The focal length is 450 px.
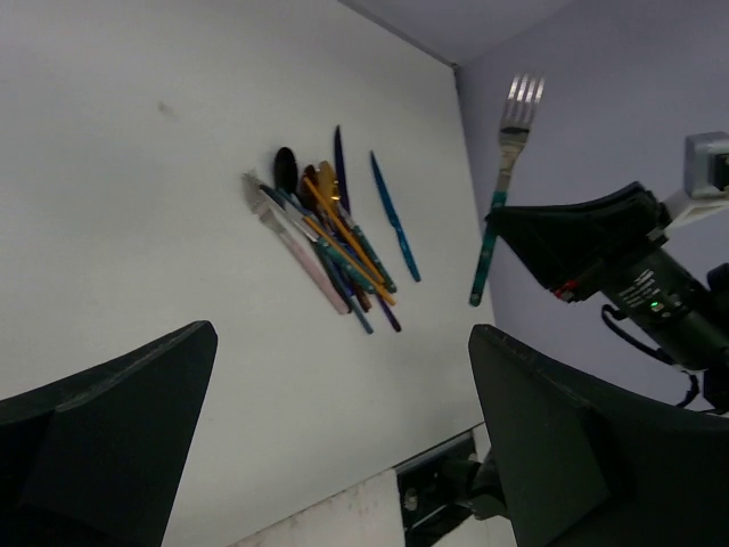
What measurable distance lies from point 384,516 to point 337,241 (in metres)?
0.360

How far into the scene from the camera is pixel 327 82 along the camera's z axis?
0.615 meters

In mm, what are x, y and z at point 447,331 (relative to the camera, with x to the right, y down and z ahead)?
(143, 82, 729)

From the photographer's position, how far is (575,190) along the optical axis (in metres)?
0.794

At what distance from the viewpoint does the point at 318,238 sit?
0.554 metres

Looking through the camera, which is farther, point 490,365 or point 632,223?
point 632,223

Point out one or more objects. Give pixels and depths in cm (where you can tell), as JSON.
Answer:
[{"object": "blue knife", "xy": [394, 217], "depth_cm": 67.1}, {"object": "silver fork", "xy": [508, 160]}]

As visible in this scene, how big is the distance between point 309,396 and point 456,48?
29.40 inches

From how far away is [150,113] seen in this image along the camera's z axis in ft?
1.414

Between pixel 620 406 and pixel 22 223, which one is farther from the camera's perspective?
pixel 22 223

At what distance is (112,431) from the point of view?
8.8 cm

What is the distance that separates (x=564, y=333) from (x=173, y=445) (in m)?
0.820

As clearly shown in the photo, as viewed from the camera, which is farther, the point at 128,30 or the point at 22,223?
the point at 128,30

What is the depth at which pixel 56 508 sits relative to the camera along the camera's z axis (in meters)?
0.072

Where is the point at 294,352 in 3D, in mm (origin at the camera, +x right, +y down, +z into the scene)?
(-74, 82, 509)

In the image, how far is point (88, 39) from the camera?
0.399m

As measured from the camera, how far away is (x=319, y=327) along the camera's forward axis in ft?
1.770

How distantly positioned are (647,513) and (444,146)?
806 millimetres
